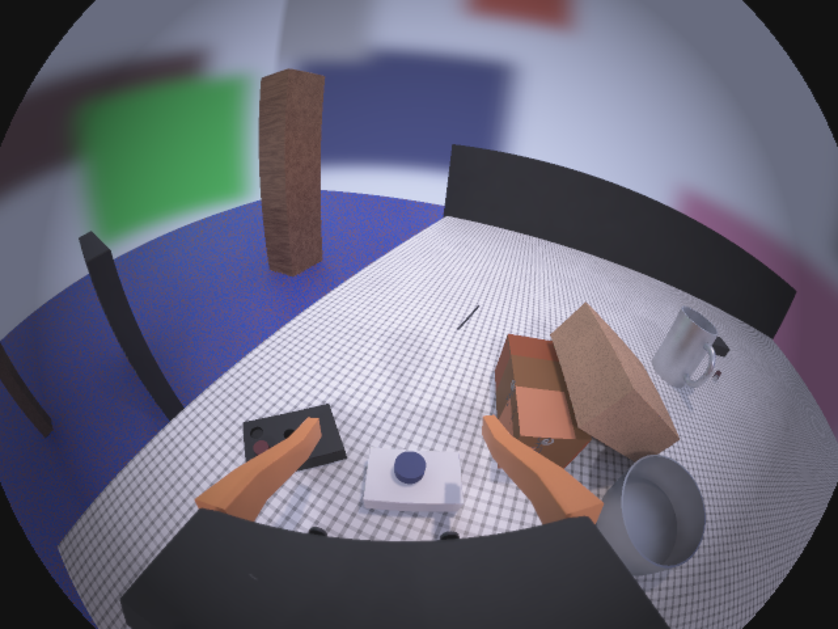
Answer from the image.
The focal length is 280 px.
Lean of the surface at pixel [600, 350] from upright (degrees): 28
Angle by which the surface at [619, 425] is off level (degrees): 90
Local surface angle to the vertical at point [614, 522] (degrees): 4
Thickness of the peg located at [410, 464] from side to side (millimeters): 21
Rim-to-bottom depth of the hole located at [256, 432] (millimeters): 4
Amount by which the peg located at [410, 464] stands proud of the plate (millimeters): 10
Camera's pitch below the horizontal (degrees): 34
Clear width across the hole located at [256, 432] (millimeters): 12
